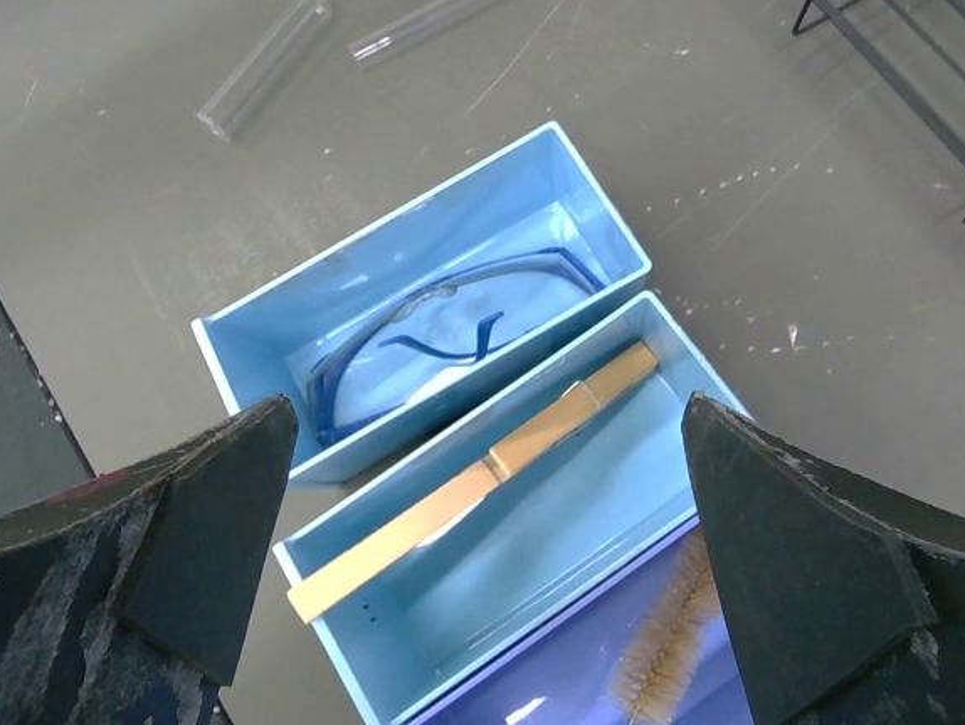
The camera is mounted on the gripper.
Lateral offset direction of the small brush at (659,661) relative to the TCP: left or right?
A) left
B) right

B

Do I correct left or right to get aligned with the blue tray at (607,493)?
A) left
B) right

B

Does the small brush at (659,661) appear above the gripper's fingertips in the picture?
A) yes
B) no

B

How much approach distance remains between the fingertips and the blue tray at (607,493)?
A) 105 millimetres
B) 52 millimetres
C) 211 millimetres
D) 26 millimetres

B

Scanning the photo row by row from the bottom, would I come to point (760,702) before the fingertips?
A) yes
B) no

A

